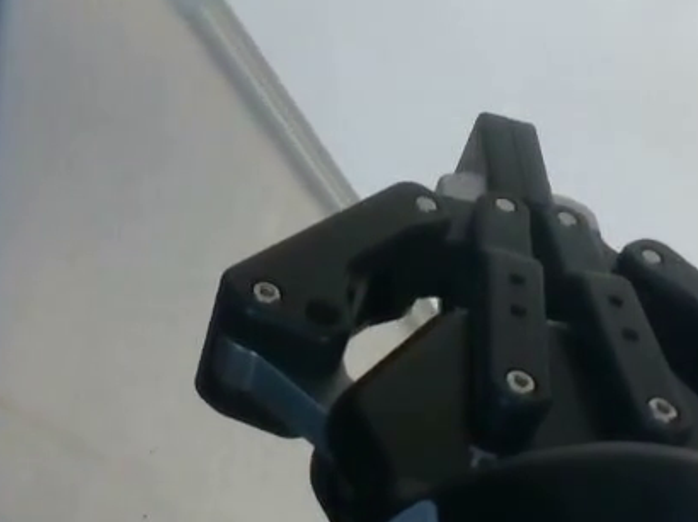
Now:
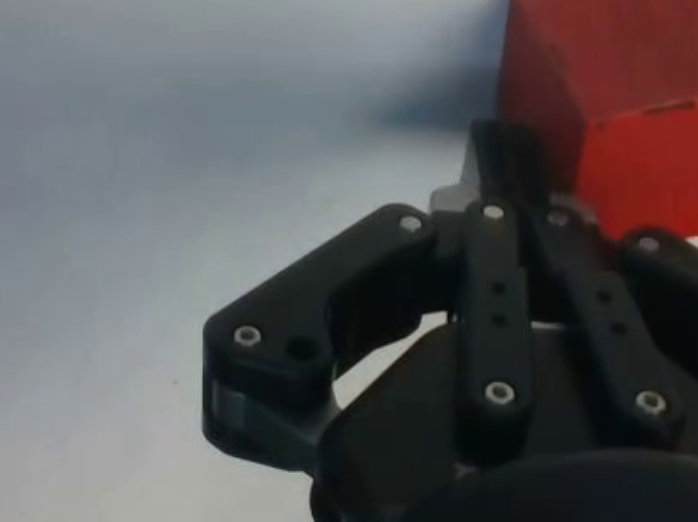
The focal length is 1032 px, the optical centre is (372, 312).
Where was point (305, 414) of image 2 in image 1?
moved
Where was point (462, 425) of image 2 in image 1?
moved
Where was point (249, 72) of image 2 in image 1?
out of view
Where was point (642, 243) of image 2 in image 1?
moved
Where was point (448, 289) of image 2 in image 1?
moved
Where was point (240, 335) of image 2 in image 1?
moved
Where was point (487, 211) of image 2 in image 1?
moved
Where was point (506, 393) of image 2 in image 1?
moved
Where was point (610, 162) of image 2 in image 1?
out of view
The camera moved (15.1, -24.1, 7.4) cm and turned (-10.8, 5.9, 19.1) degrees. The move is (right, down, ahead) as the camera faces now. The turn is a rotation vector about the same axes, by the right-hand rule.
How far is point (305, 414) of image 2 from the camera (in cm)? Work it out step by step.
Same point in image 1: it moved, so can't triangulate
Depth ≈ 16.3 cm
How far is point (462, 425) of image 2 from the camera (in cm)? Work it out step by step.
Same point in image 1: it moved, so can't triangulate
Depth ≈ 14.4 cm
